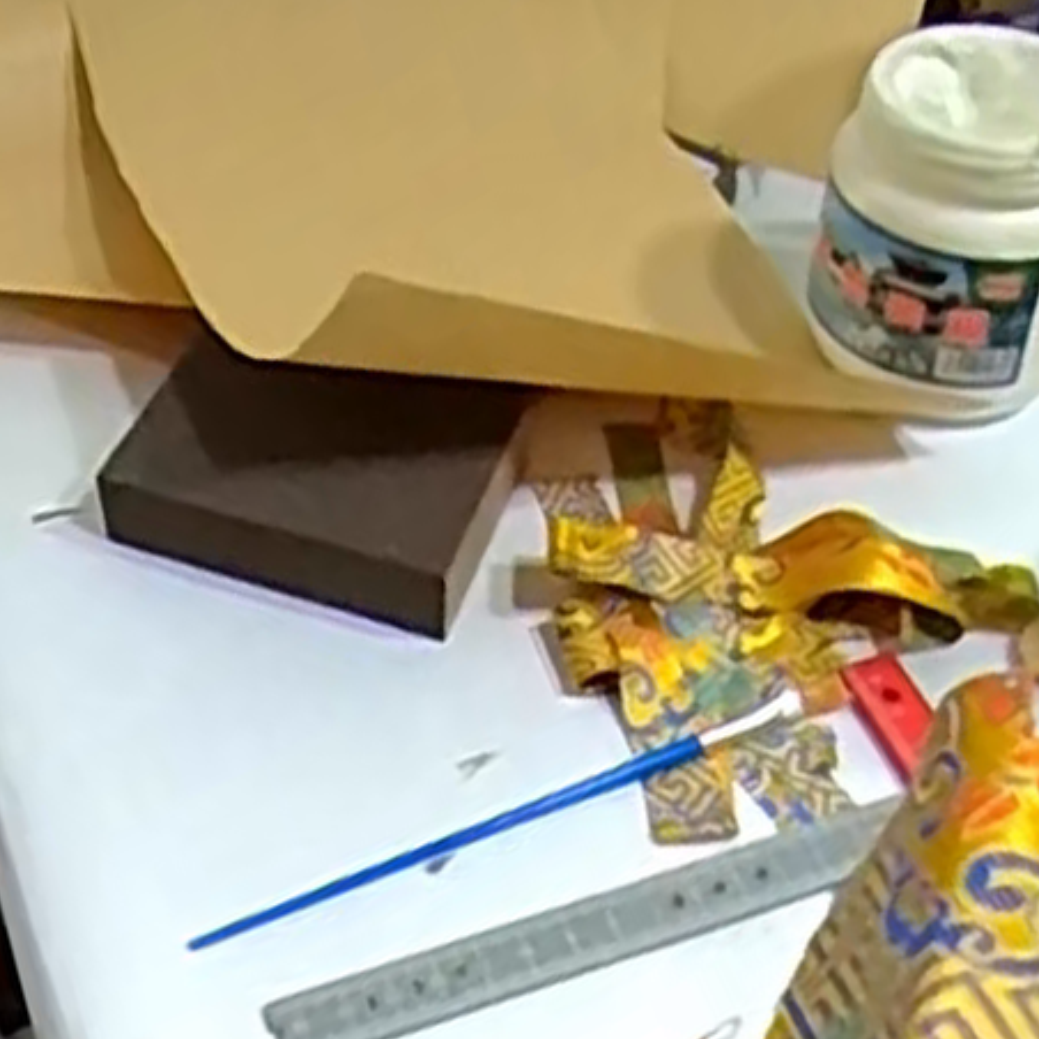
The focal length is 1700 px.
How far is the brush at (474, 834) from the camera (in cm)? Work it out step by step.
Edge pixels: (191, 951), (804, 696)
Actual span across the line of sight ≈ 15.3 cm
Span in pixels = √((804 - 191)² + (951 - 696)²) = 664 px
Distance from the camera = focal length × actual span / span in pixels = 1700 × 15.3 / 664 = 39.2 cm
